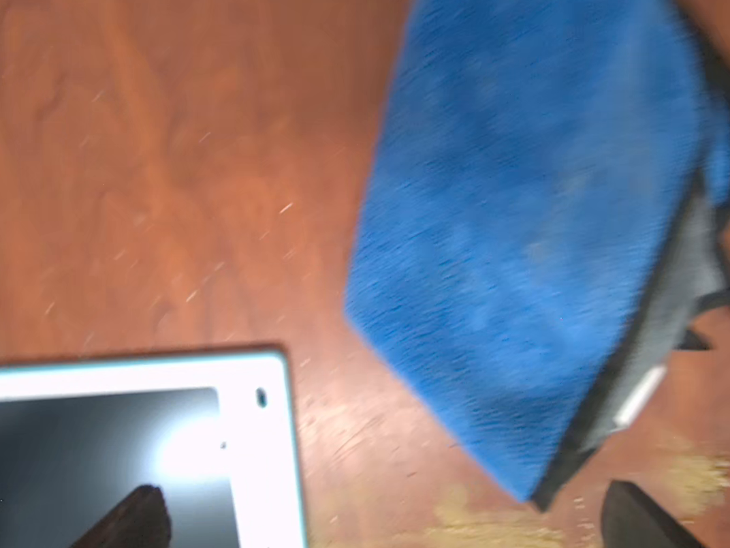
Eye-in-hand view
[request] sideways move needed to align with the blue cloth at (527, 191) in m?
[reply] 0.043 meters right, more or less.
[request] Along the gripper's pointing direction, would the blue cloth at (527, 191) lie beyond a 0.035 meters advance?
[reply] Yes
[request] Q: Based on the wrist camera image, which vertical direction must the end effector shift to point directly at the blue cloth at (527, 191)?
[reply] Head up to aim at the blue cloth at (527, 191).
